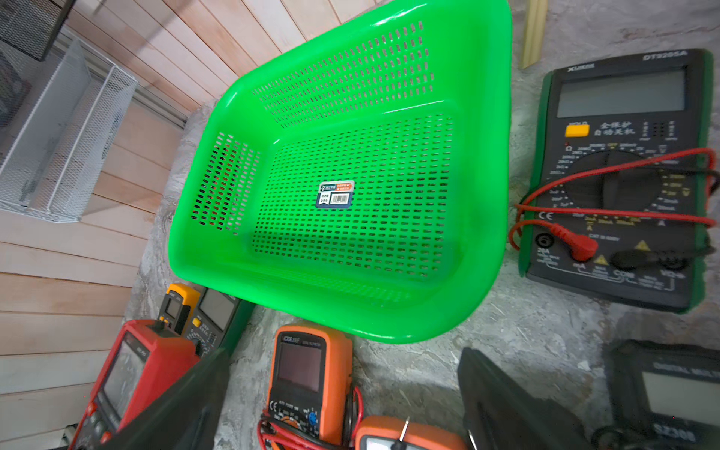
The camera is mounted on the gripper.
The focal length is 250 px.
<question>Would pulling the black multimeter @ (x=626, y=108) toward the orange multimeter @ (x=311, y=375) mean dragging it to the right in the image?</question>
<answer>no</answer>
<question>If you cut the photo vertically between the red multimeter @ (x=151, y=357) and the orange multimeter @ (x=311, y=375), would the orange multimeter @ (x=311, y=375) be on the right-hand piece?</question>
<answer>yes</answer>
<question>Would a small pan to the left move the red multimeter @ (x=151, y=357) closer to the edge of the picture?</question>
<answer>no</answer>
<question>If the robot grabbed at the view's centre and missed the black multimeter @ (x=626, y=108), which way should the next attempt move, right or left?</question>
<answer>right</answer>
